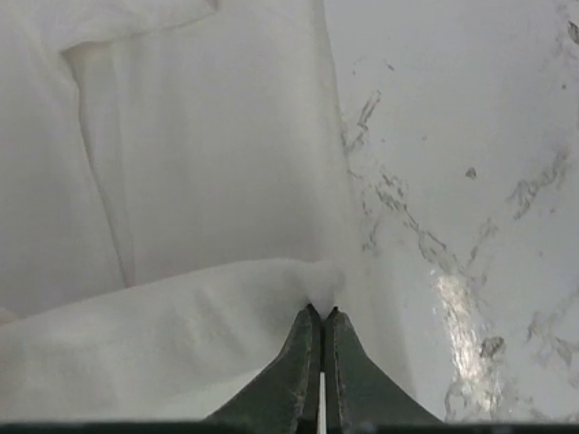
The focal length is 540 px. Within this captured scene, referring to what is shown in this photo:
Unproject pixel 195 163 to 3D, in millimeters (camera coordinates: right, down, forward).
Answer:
(-45, -25, 263)

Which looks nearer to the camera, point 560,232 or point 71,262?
point 560,232

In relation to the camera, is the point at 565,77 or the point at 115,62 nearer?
the point at 565,77

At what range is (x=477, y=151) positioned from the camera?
0.808 feet

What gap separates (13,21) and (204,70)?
0.099m

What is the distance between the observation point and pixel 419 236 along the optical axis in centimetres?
24.8

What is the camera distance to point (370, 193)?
252 mm

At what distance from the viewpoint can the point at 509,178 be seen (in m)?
0.244

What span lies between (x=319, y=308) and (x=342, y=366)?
0.054m

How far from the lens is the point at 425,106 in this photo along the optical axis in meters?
0.250

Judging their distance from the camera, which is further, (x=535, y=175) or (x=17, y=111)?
(x=17, y=111)

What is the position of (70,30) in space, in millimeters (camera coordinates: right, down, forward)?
(-106, -90, 273)

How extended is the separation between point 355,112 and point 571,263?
0.405 feet

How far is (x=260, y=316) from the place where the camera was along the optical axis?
0.520 ft

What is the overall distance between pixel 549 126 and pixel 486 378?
122 millimetres

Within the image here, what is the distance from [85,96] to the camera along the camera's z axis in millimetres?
271

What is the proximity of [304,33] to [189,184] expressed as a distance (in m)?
0.090

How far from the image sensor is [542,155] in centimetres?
24.2

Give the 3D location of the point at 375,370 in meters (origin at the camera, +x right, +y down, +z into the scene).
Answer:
(0.016, 0.029, 0.098)

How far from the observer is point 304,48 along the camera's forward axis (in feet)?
0.848

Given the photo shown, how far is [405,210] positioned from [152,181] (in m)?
0.122
